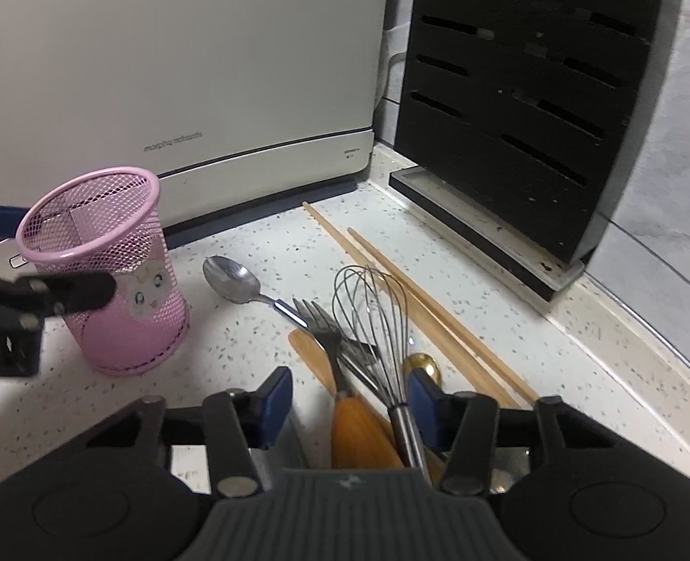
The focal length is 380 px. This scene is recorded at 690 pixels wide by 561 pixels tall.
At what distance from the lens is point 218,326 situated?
0.241 metres

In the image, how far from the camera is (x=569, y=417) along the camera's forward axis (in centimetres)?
7.7

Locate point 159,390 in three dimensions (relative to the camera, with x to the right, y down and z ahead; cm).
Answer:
(-10.9, 6.4, 20.1)

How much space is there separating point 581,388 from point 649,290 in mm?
82

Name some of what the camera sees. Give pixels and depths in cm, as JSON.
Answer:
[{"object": "white appliance", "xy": [162, 67], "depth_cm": 20.7}, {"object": "speckled worktop", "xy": [587, 349], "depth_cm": 23.8}]

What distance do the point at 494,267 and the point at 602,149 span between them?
150 mm

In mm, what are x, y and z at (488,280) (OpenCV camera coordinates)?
(114, 0, 292)

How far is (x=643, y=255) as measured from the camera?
0.637 feet

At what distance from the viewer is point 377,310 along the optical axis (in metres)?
0.261

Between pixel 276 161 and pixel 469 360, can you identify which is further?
pixel 276 161

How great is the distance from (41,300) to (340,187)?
0.306 metres

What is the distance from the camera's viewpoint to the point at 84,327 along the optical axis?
6.69 inches

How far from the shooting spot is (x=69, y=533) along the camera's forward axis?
0.119ft

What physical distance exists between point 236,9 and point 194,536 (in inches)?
11.12

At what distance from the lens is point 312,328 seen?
24.1 centimetres

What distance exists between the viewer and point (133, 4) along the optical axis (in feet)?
0.542

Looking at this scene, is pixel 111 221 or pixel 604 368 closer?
pixel 111 221

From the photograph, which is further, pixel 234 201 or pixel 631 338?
pixel 234 201
